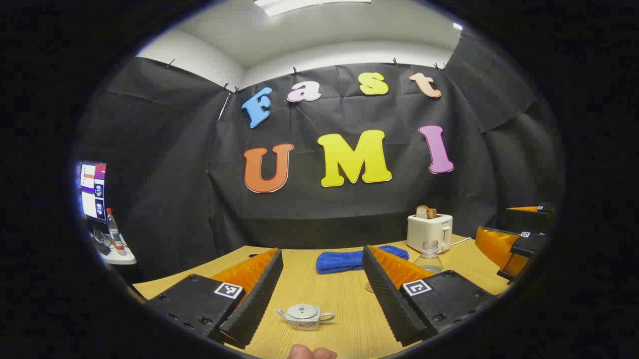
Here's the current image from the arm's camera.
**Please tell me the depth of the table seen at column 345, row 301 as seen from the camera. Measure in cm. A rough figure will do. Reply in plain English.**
Relative to the camera, the table seen at column 345, row 301 sits at a depth of 27 centimetres.

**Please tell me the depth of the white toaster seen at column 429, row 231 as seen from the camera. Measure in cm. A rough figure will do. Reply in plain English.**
Relative to the camera, the white toaster seen at column 429, row 231 sits at a depth of 42 centimetres.

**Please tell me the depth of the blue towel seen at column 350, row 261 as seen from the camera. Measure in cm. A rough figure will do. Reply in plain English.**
Relative to the camera, the blue towel seen at column 350, row 261 sits at a depth of 45 centimetres.

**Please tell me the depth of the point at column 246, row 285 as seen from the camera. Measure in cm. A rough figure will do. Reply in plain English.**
Relative to the camera, the point at column 246, row 285 sits at a depth of 7 centimetres.

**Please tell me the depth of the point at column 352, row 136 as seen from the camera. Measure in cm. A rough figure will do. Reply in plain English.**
Relative to the camera, the point at column 352, row 136 sits at a depth of 75 centimetres.

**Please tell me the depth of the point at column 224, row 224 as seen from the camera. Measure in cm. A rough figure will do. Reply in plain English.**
Relative to the camera, the point at column 224, row 224 sits at a depth of 79 centimetres.

